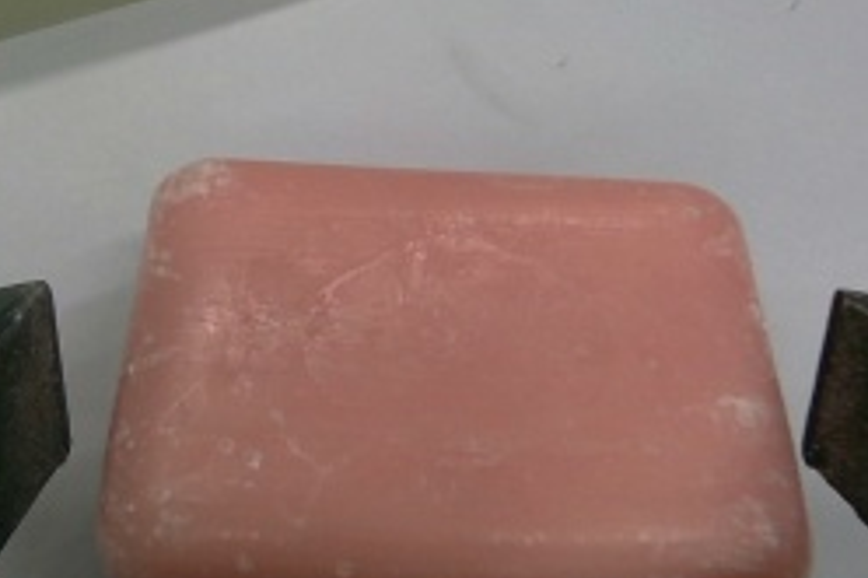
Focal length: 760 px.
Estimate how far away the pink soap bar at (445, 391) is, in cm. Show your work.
Actual size ≈ 6.9 cm
Edge pixels: (125, 378), (783, 405)
Apparent size = √((783 - 125)² + (405 - 378)²) = 659 px
Distance from the camera = focal length × actual size / apparent size = 760 × 6.9 / 659 = 8.0 cm
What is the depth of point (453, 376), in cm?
8.3
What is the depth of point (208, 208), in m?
0.091
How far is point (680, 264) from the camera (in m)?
0.090
